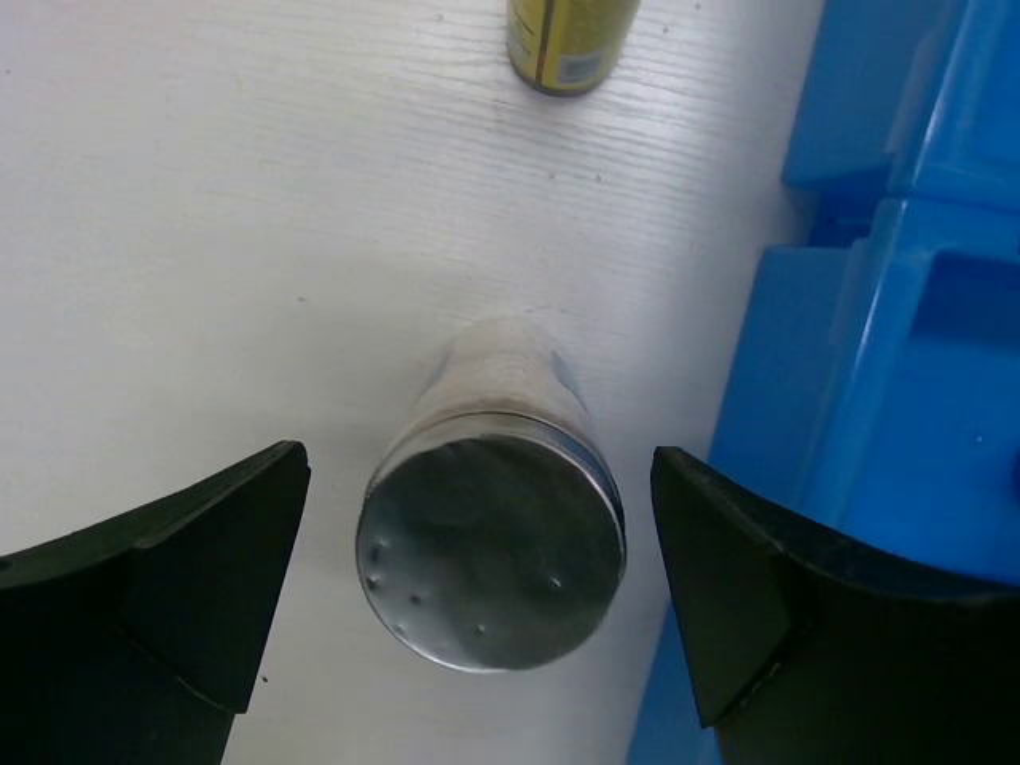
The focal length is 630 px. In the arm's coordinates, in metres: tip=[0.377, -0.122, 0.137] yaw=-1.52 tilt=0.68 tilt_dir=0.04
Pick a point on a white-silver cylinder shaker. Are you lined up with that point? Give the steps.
White-silver cylinder shaker: at (491, 574)
Spot straight below the gripper: (475, 458)
Offset right in the image ~ 0.004 m
Offset up in the image ~ -0.017 m
Image right, in the arm's axes = (cos(yaw), sin(yaw)) = (cos(-1.52), sin(-1.52)) = (0.051, -0.999)
Image up, in the arm's axes = (-sin(yaw), cos(yaw)) = (0.999, 0.051)
Move = offset right * image right + offset up * image up = 0.004 * (0.051, -0.999) + (-0.017) * (0.999, 0.051) = (-0.017, -0.005) m
Goal = tip + move = (0.377, -0.122) + (-0.017, -0.005) = (0.360, -0.127) m
Length of the move = sqrt((-0.017)**2 + (-0.005)**2) = 0.018 m
Lined up (within 0.02 m)? 0.018 < 0.02, so yes
